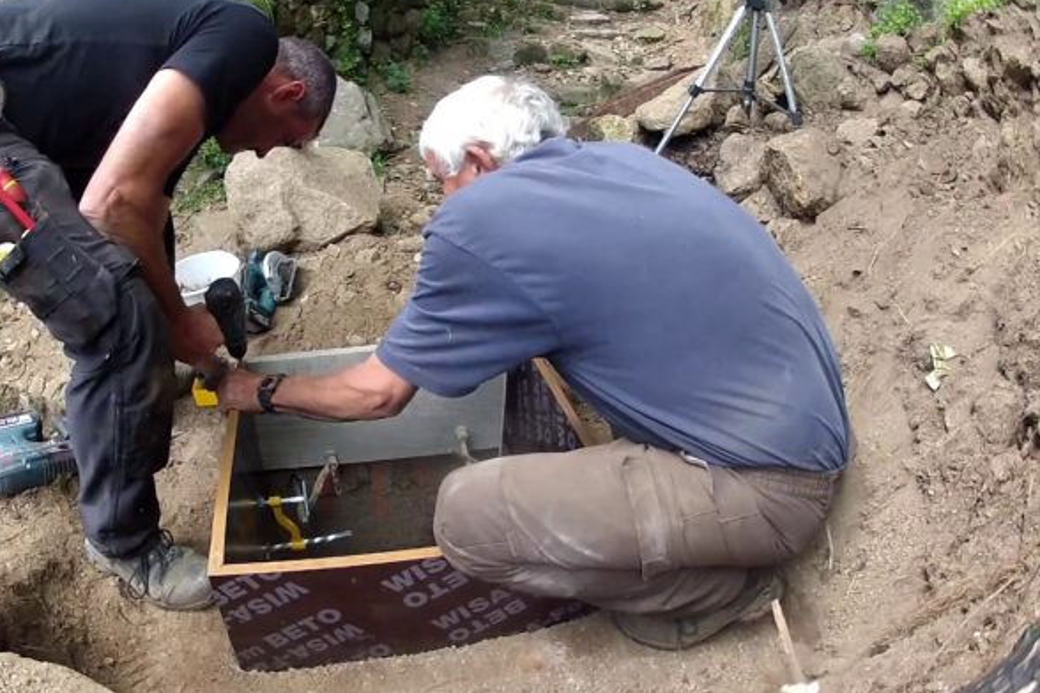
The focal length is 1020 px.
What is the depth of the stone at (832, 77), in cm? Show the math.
Endpoints: (793, 85), (873, 86)
Physical span ≈ 32.8 cm
Apparent span = √((873 - 793)² + (86 - 85)²) = 80 px
Depth = focal length × physical span / apparent span = 1020 × 32.8 / 80 = 418.2 cm
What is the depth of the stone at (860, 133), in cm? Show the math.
Endpoints: (836, 130), (880, 130)
Physical span ≈ 16.0 cm
Apparent span = 880 - 836 = 44 px
Depth = focal length × physical span / apparent span = 1020 × 16.0 / 44 = 370.9 cm
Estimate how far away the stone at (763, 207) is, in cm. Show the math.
Endpoints: (752, 192), (770, 222)
Physical span ≈ 13.2 cm
Apparent span = √((770 - 752)² + (222 - 192)²) = 35 px
Depth = focal length × physical span / apparent span = 1020 × 13.2 / 35 = 384.7 cm
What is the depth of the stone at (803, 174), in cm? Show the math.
Endpoints: (803, 128), (803, 220)
Physical span ≈ 32.6 cm
Apparent span = 220 - 128 = 92 px
Depth = focal length × physical span / apparent span = 1020 × 32.6 / 92 = 361.4 cm
